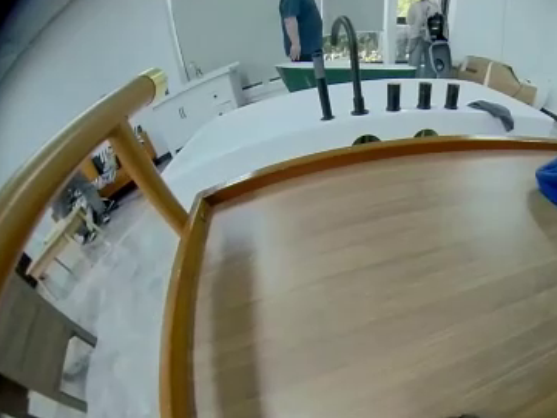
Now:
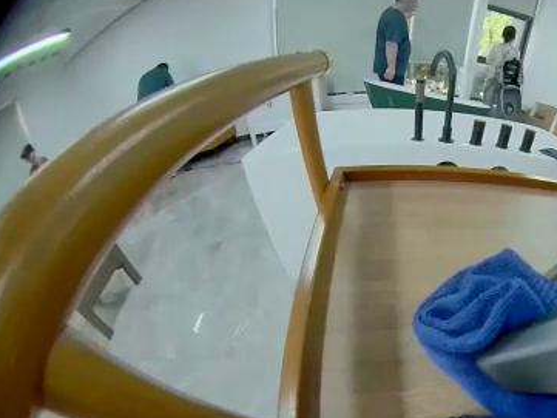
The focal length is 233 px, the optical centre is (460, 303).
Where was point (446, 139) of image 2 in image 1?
[360, 111]
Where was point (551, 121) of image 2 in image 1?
[484, 73]
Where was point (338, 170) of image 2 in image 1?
[200, 196]
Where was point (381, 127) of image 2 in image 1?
[288, 114]
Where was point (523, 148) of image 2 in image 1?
[449, 105]
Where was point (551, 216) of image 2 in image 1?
[459, 184]
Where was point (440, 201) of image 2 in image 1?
[311, 199]
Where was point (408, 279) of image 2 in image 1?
[266, 324]
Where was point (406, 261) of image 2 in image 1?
[264, 298]
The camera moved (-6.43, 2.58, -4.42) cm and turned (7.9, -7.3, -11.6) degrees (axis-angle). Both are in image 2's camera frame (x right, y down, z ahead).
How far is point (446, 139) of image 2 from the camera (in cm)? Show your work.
In image 1: (360, 111)
Lens distortion: too large to triangulate
Depth ≈ 69.7 cm
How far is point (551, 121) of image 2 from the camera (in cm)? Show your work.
In image 1: (484, 73)
Lens distortion: too large to triangulate
Depth ≈ 228.9 cm
